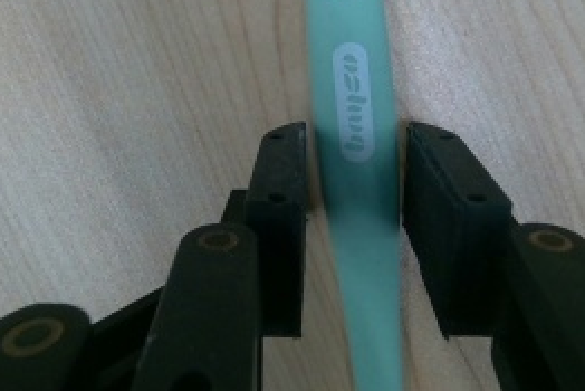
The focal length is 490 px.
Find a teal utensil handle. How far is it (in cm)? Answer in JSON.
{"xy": [347, 45], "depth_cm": 10.2}
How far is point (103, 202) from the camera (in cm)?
11.3
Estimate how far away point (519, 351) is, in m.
0.065
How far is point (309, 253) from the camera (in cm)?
11.5
